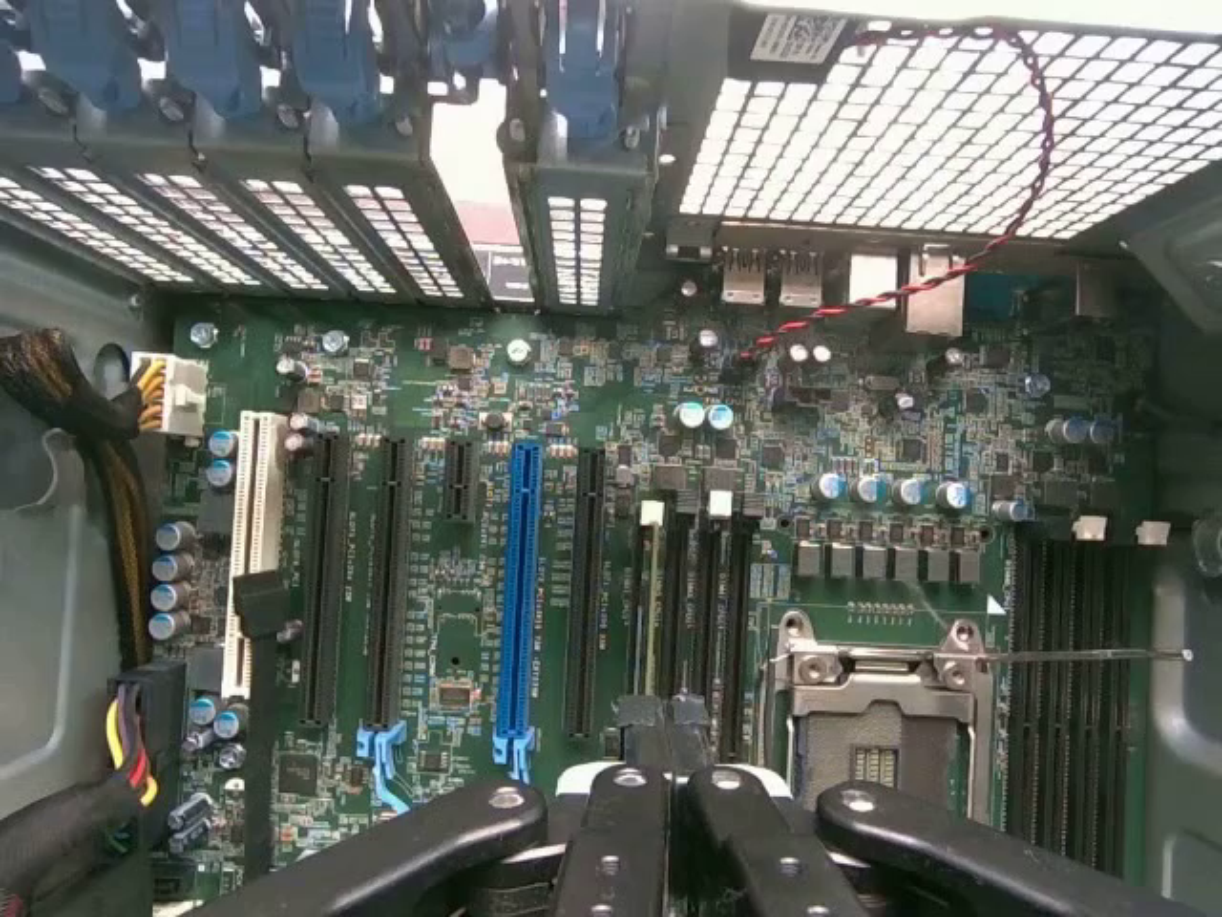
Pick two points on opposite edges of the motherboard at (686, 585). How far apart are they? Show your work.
Physical size: about 27.3 cm
Edge pixels: (155, 601), (1019, 576)
Apparent size = sqrt((1019 - 155)^2 + (601 - 576)^2) = 864 px
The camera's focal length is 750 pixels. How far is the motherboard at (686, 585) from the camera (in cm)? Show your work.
Depth = focal length * physical size / apparent size = 750 * 27.3 / 864 = 23.7 cm
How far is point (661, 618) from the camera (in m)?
0.237
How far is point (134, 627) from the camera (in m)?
0.229
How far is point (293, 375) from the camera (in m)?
0.231
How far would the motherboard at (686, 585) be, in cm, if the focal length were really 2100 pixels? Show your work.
Depth = focal length * physical size / apparent size = 2100 * 27.3 / 864 = 66.4 cm
